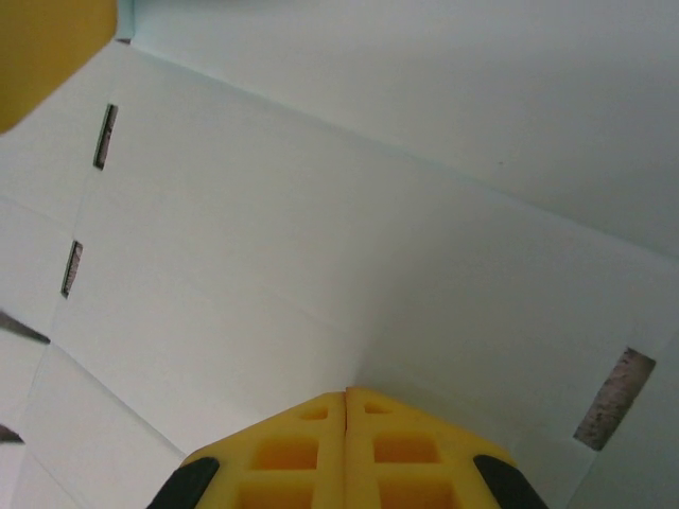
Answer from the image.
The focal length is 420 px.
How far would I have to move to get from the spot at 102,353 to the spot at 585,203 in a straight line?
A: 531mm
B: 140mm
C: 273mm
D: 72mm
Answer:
B
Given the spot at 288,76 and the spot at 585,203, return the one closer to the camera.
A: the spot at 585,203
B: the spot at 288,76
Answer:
A
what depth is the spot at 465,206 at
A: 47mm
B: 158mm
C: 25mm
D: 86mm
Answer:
D
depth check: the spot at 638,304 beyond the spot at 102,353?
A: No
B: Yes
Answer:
A
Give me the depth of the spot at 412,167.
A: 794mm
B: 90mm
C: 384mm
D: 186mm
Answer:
B
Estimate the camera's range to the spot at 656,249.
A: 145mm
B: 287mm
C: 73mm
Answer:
C
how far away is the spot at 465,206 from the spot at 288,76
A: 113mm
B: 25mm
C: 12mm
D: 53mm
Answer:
D
